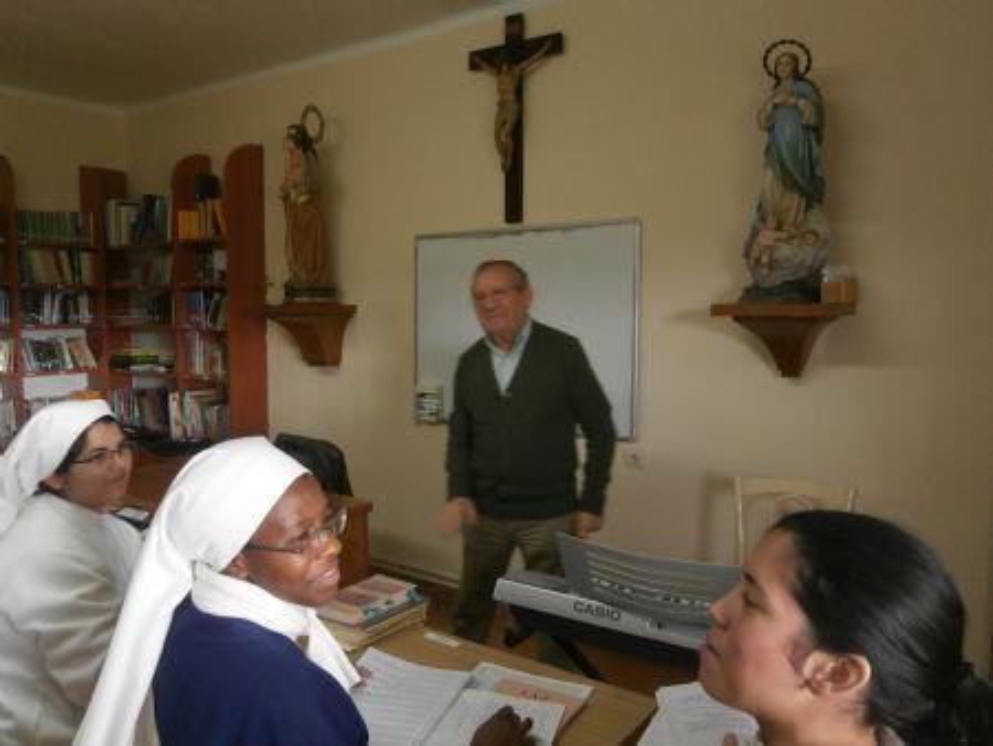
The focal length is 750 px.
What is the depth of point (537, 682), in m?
1.34
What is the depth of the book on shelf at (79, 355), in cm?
488.3
